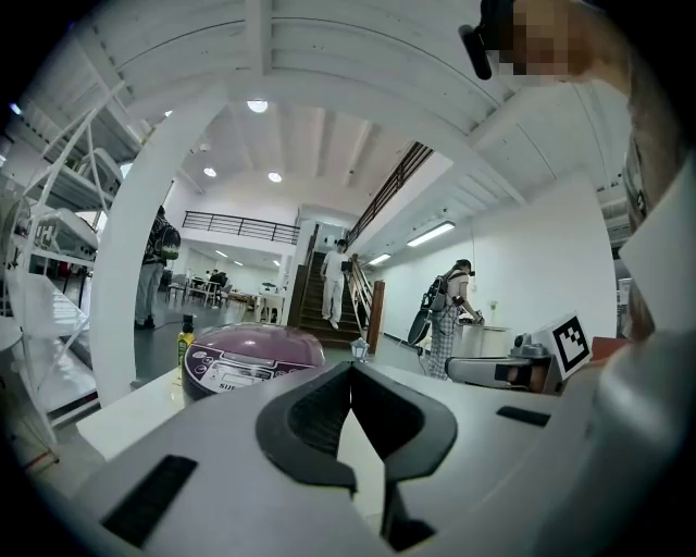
Prompt: Depth to the stairs at (312, 305), please. Answer in feet.
Response: From the lens, the stairs at (312, 305) is about 11.8 ft away.

Prompt: which of pixel (227, 309) and pixel (414, 170) does the camera see from farther away
Response: Depth comparison of pixel (227, 309) and pixel (414, 170): the farther is pixel (227, 309).

Prompt: I want to know how far pixel (411, 168) is from the camera. Answer in feet.
Response: Pixel (411, 168) lies at roughly 8.2 ft from the camera.

Prompt: For my depth test, please say which of pixel (315, 176) and pixel (424, 155) is the farther object.
Response: Looking at pixel (315, 176) and pixel (424, 155), the one further back is pixel (315, 176).

Prompt: Which object has the greater depth, pixel (325, 203) or pixel (483, 288)?
Response: Of the pair pixel (325, 203) and pixel (483, 288), the one farther out is pixel (325, 203).

